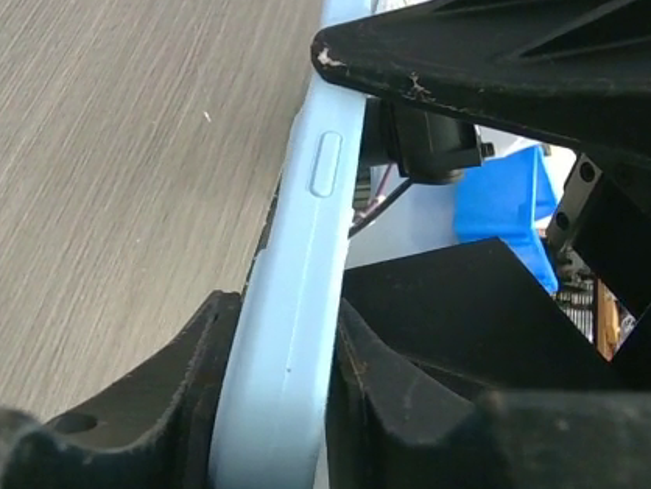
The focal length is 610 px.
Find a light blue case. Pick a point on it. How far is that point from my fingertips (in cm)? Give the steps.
Where the fingertips would meet: pixel (277, 301), depth ≈ 14.9 cm
Light blue case: pixel (274, 393), depth ≈ 7.2 cm
Forward = object depth - fingertip depth = 7.2 - 14.9 = -7.7 cm
Right of the fingertips ≈ 0.1 cm
Down from the fingertips ≈ 0.2 cm
Distance = sqrt(forward^2 + right^2 + down^2) = sqrt((-7.7)^2 + 0.1^2 + 0.2^2) = 7.7 cm
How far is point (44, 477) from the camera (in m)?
0.04
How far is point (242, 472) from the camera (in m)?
0.07
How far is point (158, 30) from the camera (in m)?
0.39
